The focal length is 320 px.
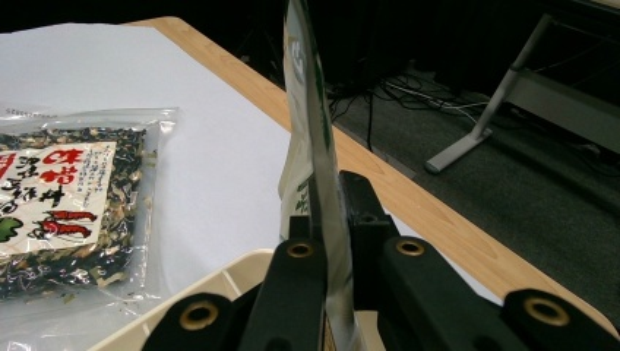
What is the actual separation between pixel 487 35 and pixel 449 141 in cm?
61.4

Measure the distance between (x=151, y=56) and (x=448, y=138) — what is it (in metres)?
1.441

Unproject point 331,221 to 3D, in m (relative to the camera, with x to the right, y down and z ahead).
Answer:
(0.005, 0.011, 0.079)

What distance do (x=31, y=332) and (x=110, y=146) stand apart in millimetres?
172

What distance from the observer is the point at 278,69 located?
1.551 meters

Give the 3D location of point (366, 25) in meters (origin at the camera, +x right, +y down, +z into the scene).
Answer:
(0.257, -0.678, 1.433)

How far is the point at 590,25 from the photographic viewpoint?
0.691m

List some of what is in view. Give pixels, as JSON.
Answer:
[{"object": "pouch", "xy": [312, 123]}]

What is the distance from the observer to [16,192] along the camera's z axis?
25.7 cm

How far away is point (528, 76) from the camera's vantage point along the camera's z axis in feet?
4.269

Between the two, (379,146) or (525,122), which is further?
(525,122)

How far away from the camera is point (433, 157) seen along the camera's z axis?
1458 millimetres

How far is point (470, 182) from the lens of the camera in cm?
135.8

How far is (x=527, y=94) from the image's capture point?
1.333 metres

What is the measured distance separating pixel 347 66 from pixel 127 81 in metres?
1.299

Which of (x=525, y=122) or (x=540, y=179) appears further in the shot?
(x=525, y=122)

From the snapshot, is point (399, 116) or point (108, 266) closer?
point (108, 266)

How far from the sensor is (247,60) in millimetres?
1569
